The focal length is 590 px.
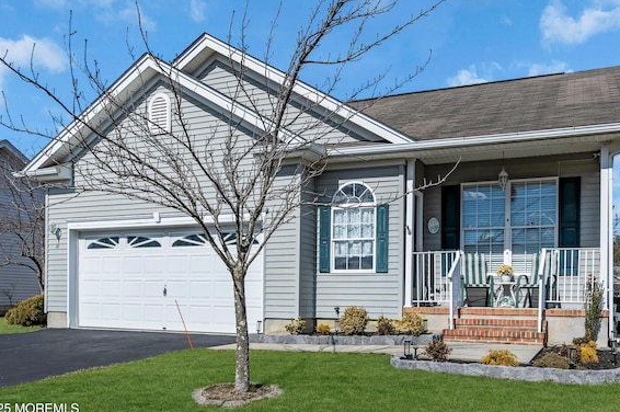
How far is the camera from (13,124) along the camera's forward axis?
21.7ft

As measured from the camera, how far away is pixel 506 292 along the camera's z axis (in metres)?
10.6

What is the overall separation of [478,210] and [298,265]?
366cm

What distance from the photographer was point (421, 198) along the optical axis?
37.9 feet

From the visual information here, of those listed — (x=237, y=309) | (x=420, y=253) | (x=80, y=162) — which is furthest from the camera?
(x=80, y=162)

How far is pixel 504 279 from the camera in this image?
33.6ft

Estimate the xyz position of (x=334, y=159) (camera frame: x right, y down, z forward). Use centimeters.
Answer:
(46, -87, 1104)

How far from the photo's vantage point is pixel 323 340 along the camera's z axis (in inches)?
382

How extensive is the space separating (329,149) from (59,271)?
22.8 ft

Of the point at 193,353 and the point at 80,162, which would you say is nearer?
the point at 193,353

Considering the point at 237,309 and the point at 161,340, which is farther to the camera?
the point at 161,340

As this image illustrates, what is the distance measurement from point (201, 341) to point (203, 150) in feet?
12.4

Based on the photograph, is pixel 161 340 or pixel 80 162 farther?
pixel 80 162

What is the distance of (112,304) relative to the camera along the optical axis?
1310 centimetres

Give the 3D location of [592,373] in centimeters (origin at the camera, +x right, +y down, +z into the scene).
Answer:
(316, 187, 659)

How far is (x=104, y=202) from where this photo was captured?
13088 millimetres

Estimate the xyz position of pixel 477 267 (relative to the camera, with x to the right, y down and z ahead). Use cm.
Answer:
(304, 113, 1073)

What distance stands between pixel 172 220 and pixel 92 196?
2.33 meters

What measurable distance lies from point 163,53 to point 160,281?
592 cm

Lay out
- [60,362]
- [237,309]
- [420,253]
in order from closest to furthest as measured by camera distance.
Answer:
[237,309] → [60,362] → [420,253]

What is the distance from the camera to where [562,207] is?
419 inches

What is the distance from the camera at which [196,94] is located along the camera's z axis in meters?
12.0

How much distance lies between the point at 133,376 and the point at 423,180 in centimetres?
658
